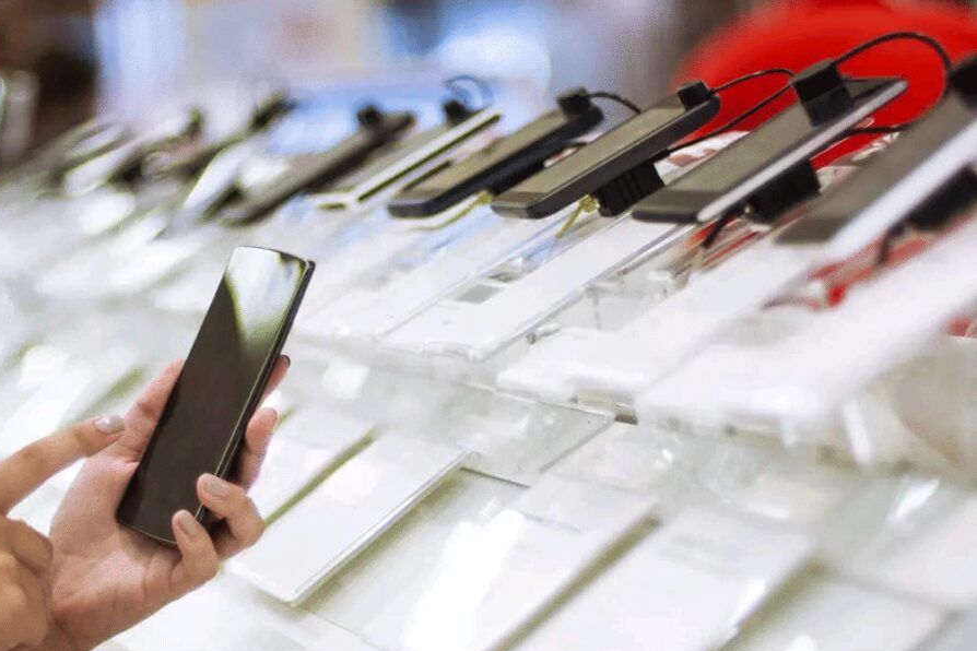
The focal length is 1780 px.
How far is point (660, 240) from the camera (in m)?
0.72
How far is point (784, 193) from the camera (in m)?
0.70
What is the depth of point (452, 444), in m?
0.81
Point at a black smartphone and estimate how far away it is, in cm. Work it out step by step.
Location: (216, 387)
Edge pixels: (146, 534), (284, 255)
Apparent span = √((284 - 146)² + (534 - 255)²) = 311 px
Physical span ≈ 13.5 cm
Depth = focal length × physical span / apparent span = 1780 × 13.5 / 311 = 77.3 cm
